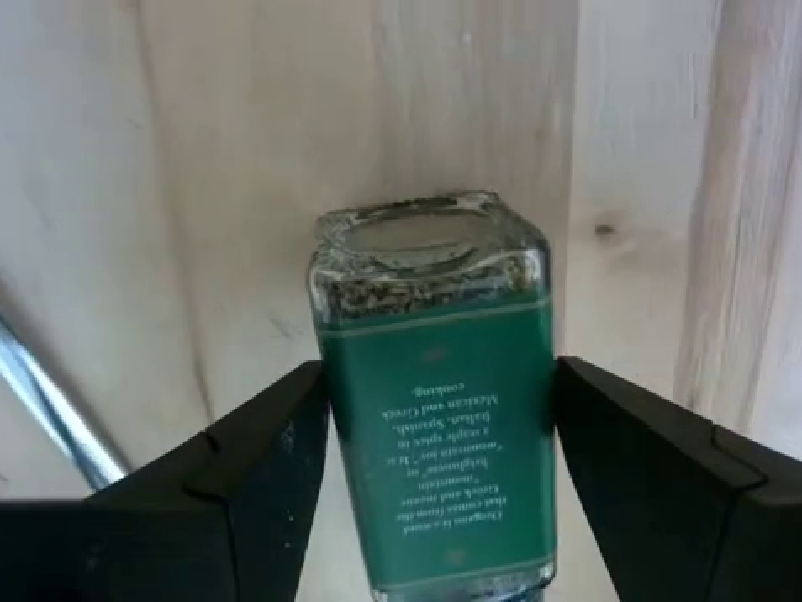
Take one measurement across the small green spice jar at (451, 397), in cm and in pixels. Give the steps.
True size ≈ 3.7 cm
Edges: (331, 403), (546, 393)
Apparent size = √((546 - 331)² + (403 - 393)²) = 215 px
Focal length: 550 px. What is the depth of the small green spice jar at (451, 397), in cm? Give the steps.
Distance = focal length · true size / apparent size = 550 · 3.7 / 215 = 9.5 cm
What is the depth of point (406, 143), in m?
0.124
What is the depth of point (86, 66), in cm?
11.2
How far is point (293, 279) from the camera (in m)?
0.134
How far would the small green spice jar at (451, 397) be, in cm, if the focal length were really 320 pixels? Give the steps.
Distance = focal length · true size / apparent size = 320 · 3.7 / 215 = 5.5 cm
